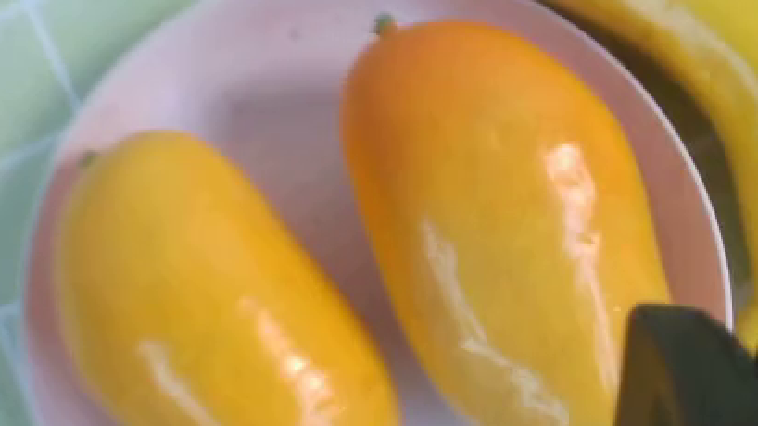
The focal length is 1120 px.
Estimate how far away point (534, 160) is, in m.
0.245
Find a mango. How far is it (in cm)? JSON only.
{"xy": [497, 178], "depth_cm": 24.5}
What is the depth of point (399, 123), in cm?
25.2
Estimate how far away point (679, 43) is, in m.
0.266
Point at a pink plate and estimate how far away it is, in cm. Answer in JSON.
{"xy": [245, 75], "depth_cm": 31.3}
